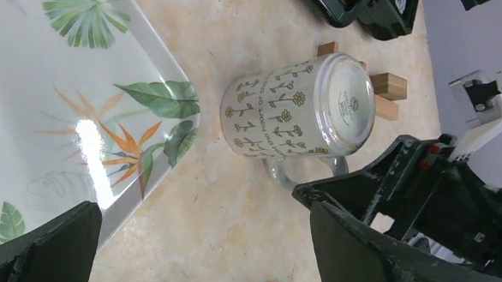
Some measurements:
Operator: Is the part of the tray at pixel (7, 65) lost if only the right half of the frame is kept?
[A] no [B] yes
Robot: B
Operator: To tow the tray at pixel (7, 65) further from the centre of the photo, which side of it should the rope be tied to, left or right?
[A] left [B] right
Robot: A
